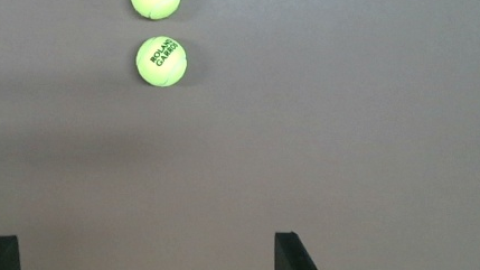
Is the fingertip distance to the tennis ball at (162, 56) shorter than 0.32 metres? Reply YES or NO. NO
